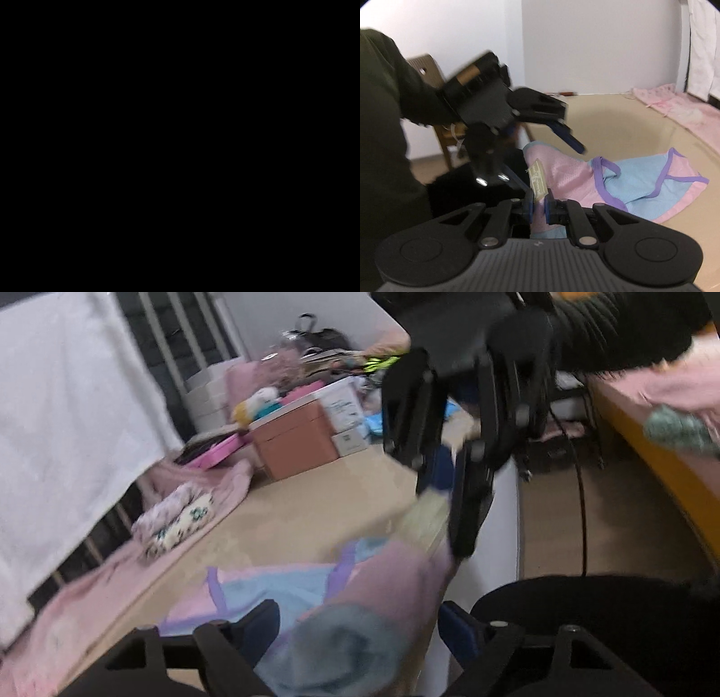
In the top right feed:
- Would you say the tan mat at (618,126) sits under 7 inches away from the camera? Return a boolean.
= False
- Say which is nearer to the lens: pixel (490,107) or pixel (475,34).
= pixel (490,107)
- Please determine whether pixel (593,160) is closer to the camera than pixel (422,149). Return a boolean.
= True
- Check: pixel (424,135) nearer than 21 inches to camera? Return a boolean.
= False
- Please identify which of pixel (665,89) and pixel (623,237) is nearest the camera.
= pixel (623,237)
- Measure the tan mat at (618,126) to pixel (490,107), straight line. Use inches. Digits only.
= 13
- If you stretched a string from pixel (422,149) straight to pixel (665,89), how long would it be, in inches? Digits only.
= 64
